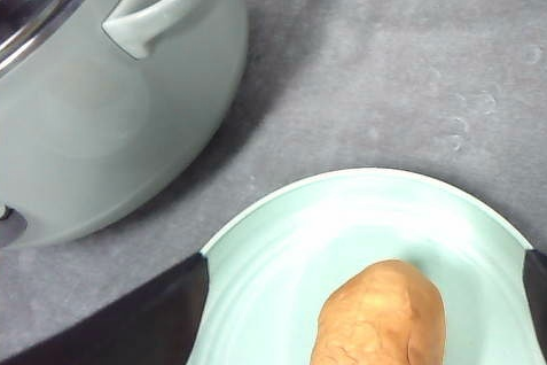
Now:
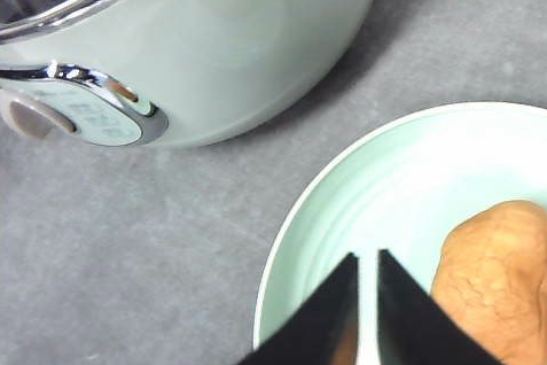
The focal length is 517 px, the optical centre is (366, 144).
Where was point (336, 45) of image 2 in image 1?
[206, 125]
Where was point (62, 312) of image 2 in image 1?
out of view
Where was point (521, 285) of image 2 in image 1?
[391, 344]
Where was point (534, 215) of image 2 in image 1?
[400, 273]
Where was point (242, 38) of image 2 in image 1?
[101, 130]
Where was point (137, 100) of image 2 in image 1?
out of view
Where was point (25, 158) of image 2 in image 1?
out of view
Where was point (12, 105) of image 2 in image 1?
out of view
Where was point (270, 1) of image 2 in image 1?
[128, 92]
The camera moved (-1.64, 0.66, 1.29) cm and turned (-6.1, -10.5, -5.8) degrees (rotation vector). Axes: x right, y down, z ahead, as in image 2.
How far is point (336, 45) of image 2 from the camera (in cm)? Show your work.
In image 1: (206, 125)
Lens distortion: small
Corrected for the turn = (206, 125) rotated by (6.1, 10.5, 5.8) degrees = (309, 60)
Parallax in x = 309 - 336 = -27 px
Pixels from centre = 309 - 366 = -57 px
Depth = (focal length · move right - pixels from centre · move ahead) / parallax = (517 · (-1.64) - (-57) · 1.29) / (-27) = (-847.88 - (-73.53)) / (-27) = -774.35 / (-27) = 28.7 cm
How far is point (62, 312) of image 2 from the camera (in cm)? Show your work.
In image 1: out of view, so can't triangulate
Depth by eye ≈ 32.0 cm
